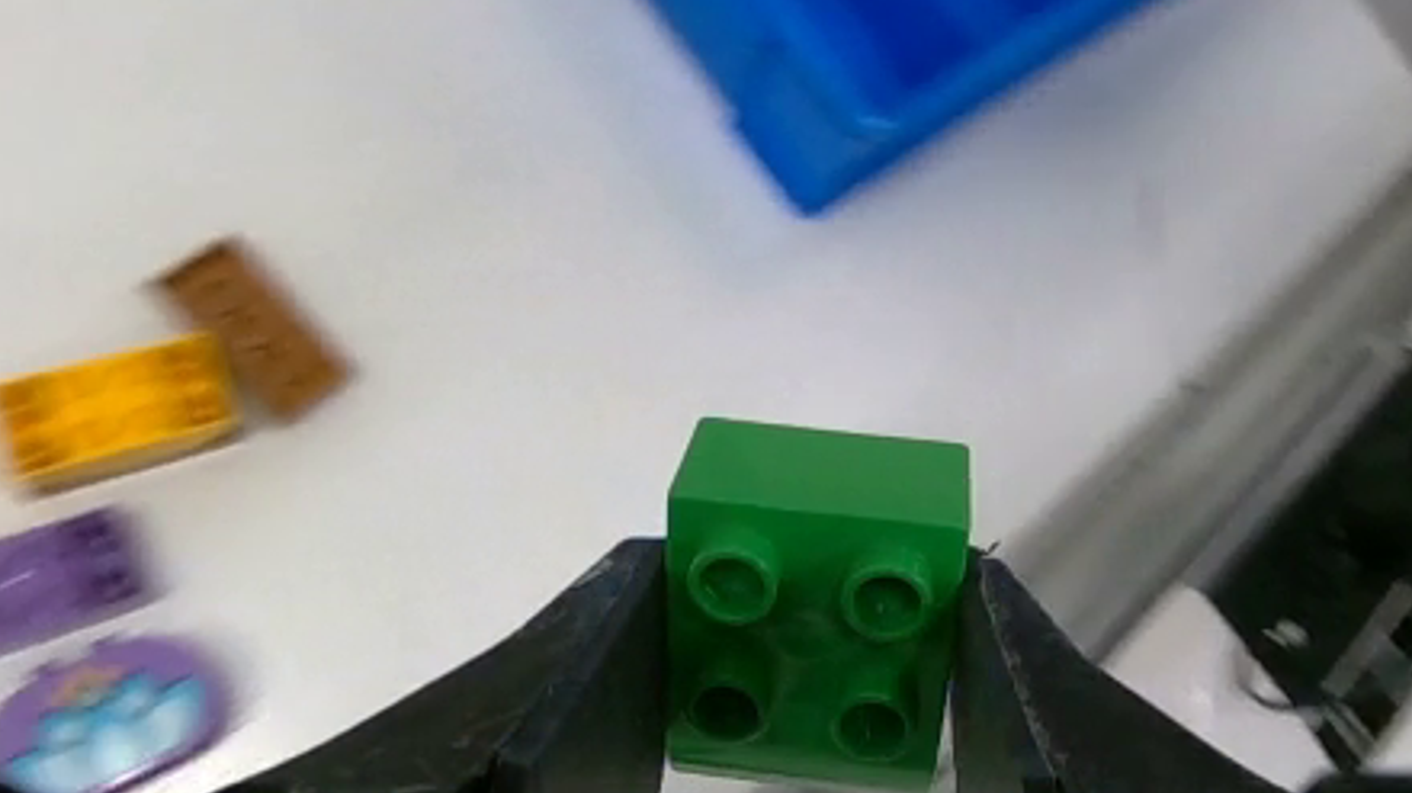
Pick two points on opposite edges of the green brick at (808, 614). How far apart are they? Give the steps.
Actual size ≈ 4.2 cm
Edge pixels: (791, 780), (828, 432)
Apparent size = √((828 − 791)² + (780 − 432)²) = 350 px
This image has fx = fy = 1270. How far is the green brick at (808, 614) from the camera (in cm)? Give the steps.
Depth = focal length × actual size ÷ apparent size = 1270 × 4.2 ÷ 350 = 15.2 cm
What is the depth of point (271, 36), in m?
0.467
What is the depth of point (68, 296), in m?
0.417
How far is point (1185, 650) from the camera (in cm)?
54.4
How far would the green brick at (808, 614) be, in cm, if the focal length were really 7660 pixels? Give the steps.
Depth = focal length × actual size ÷ apparent size = 7660 × 4.2 ÷ 350 = 91.9 cm
